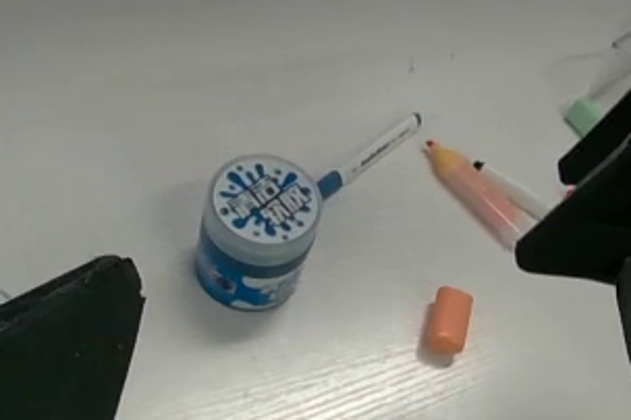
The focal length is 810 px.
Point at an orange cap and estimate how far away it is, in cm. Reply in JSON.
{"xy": [451, 315], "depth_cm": 49.3}
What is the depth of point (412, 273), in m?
0.523
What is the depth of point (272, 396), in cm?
44.5
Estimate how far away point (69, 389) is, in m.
0.122
